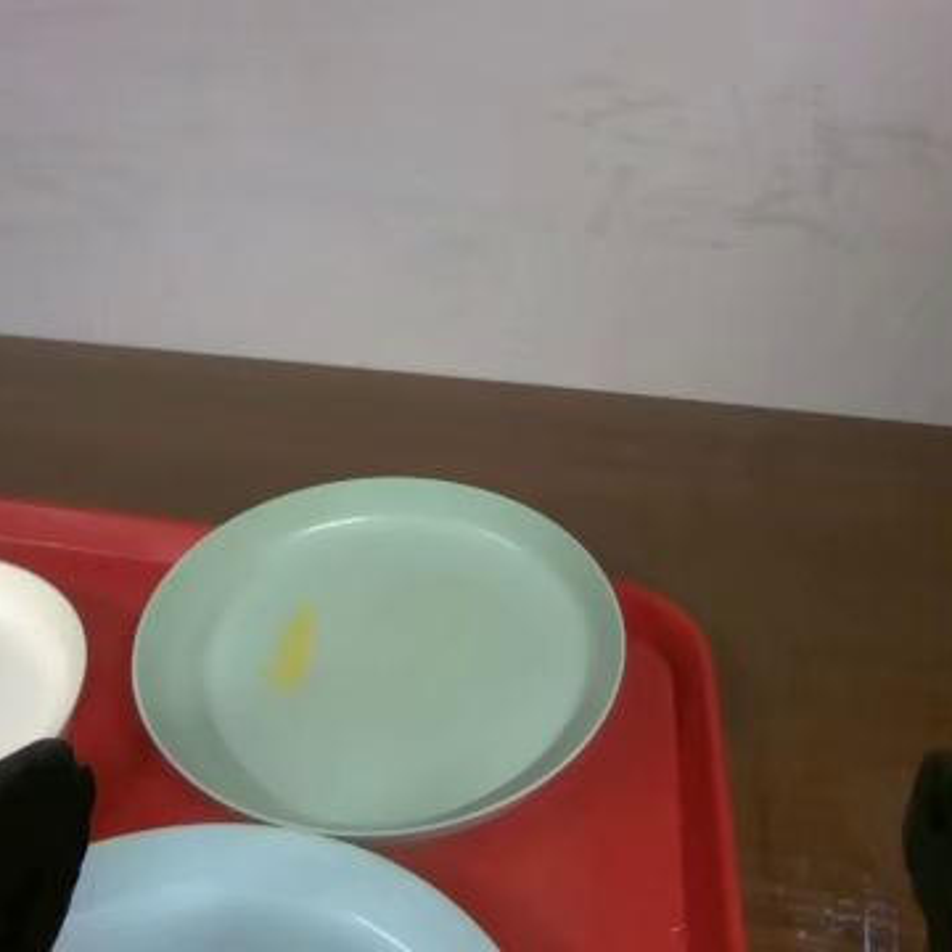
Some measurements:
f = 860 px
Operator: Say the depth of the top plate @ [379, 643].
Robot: ~13.9in
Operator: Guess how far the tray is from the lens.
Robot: ~10.8in
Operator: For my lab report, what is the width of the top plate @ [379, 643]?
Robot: ~7.2in
